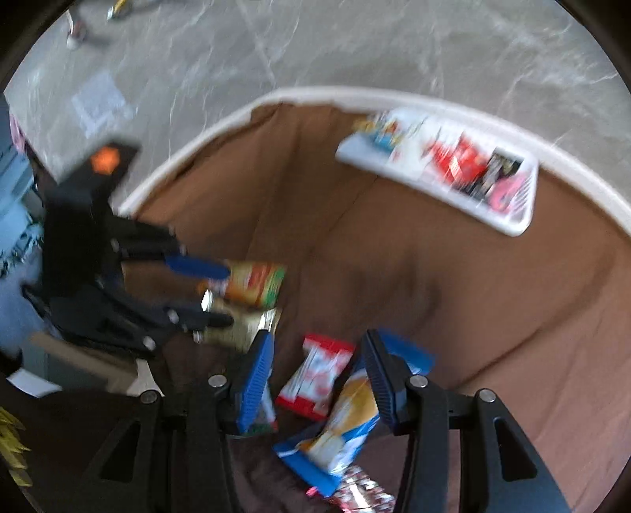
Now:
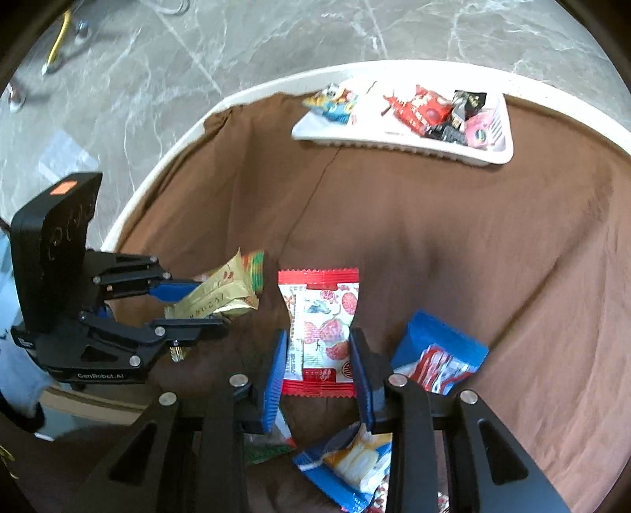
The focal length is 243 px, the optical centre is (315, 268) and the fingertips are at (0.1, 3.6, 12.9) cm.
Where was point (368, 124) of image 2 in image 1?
[408, 163]
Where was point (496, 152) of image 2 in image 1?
[515, 218]
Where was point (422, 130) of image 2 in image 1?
[455, 182]
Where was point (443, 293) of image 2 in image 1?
[434, 331]
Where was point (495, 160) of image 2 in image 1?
[512, 226]
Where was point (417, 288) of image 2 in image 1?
[413, 323]
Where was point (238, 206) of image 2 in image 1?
[272, 204]
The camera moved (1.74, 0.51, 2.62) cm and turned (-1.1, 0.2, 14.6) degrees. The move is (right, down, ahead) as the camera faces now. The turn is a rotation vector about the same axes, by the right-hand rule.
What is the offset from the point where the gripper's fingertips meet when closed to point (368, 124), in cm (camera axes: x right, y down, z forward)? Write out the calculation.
Same point in image 1: (408, 163)
Lens distortion: too large to triangulate
Depth by eye ~ 26.3 cm
Right of the camera ~ 6.7 cm
Down from the camera ~ -18.3 cm
Offset = (right, down, depth) - fingertips = (6.7, -18.3, 26.3) - (0.1, 3.6, 12.9) = (6.6, -21.9, 13.4) cm
Between the fingers? no
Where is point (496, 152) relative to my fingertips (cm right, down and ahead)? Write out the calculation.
Same point in image 1: (515, 218)
Lens distortion: too large to triangulate
Depth by eye ~ 17.4 cm
Right of the camera ~ 18.4 cm
Down from the camera ~ -11.9 cm
Offset = (right, down, depth) - fingertips = (18.4, -11.9, 17.4) - (0.1, 3.6, 12.9) = (18.3, -15.5, 4.5) cm
Between the fingers? no
